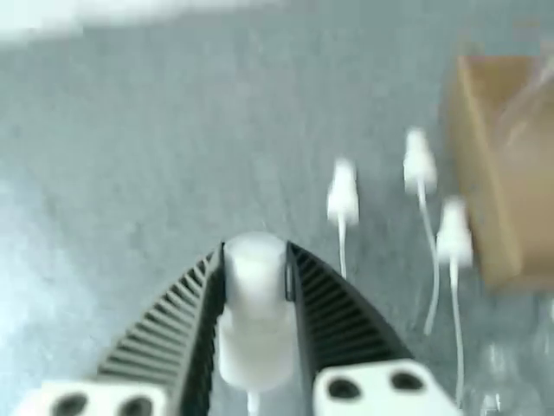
1. Relative to the camera, is pixel x=348, y=313 nearer than pixel x=417, y=175? Answer yes or no.
Yes.
2. Relative to the camera, is pixel x=177, y=394 nearer than pixel x=249, y=22? Answer yes or no.
Yes.
3. How far does pixel x=277, y=184 lie from the point of view of this shot? Use millimeters. Leave out the unit.
298
4. How far from pixel x=417, y=175 is pixel x=249, y=22? Use millimeters. Leave out the unit.
232
5. how far away is pixel x=348, y=99 from the camera in this shot
Use millimeters. Leave out the unit.
328
6. How far away from the viewer does pixel x=402, y=115 sit? Use millimeters. Leave out the unit.
318
